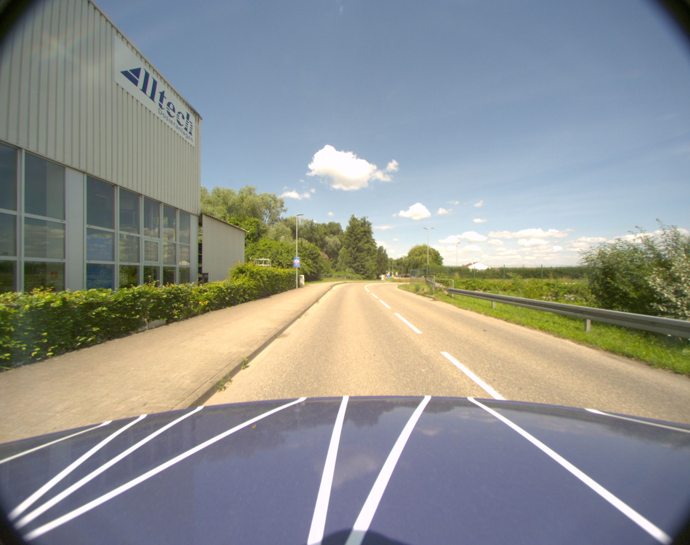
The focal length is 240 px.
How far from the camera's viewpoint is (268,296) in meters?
14.4

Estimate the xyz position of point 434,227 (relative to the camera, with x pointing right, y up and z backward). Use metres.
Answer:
(16.61, 8.87, -45.61)

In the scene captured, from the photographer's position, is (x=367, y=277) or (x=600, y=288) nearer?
(x=600, y=288)

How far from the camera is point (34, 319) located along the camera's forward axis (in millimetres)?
3603

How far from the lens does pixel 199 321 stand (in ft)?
24.1

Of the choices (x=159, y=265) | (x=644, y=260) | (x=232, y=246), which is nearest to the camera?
(x=644, y=260)

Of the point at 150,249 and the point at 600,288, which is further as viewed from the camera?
the point at 150,249

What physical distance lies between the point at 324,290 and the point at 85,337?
17.3 meters

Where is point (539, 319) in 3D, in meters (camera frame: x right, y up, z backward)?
(6.80, -1.55, -8.52)

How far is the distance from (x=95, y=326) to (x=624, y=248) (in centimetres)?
1176

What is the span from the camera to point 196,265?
12.1 meters

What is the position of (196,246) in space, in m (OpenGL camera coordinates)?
(-7.49, 1.42, -12.08)

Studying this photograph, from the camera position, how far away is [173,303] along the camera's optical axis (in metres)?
6.47

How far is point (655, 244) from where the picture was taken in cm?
577

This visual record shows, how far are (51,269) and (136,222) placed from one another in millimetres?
3657

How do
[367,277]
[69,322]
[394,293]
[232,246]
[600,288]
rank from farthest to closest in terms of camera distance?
1. [367,277]
2. [394,293]
3. [232,246]
4. [600,288]
5. [69,322]

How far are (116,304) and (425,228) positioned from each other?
46414 millimetres

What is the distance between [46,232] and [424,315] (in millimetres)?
11838

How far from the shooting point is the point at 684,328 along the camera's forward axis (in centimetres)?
467

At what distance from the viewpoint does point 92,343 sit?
4438 mm

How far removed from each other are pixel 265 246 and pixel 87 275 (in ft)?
81.1

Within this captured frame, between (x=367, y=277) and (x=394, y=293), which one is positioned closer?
(x=394, y=293)

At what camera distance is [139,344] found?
197 inches
